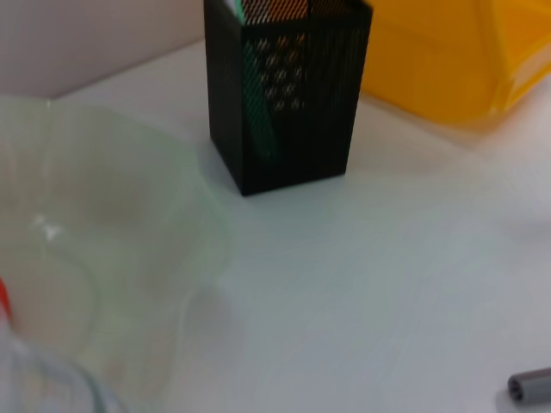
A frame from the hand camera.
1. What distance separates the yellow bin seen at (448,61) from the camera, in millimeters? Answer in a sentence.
The estimated depth of the yellow bin seen at (448,61) from the camera is 338 millimeters.
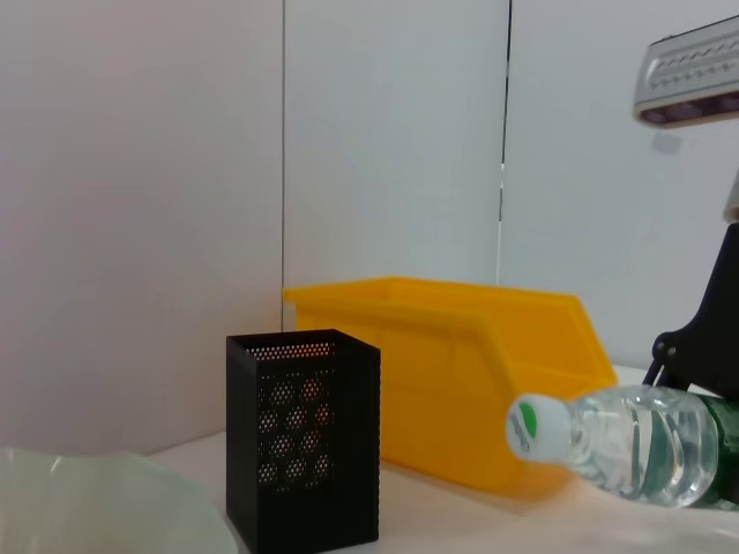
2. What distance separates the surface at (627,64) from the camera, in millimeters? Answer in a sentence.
The estimated depth of the surface at (627,64) from the camera is 819 millimeters.
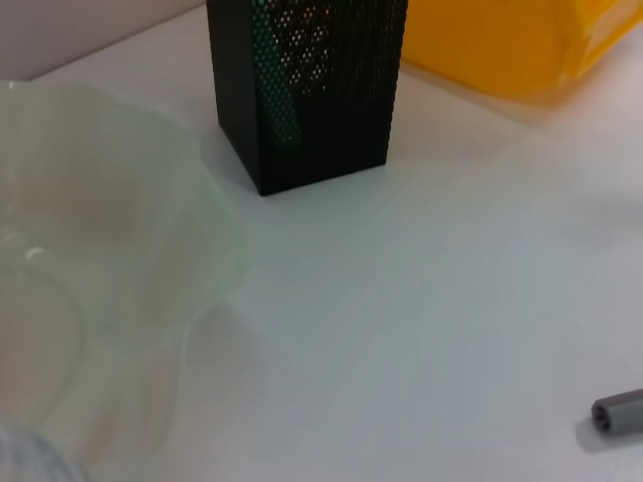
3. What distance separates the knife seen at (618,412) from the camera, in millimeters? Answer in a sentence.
The estimated depth of the knife seen at (618,412) from the camera is 207 millimeters.
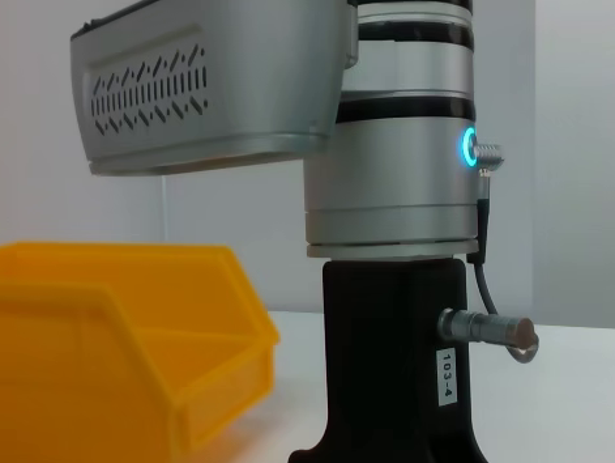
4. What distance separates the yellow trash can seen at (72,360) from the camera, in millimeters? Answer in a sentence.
The estimated depth of the yellow trash can seen at (72,360) from the camera is 417 millimeters.
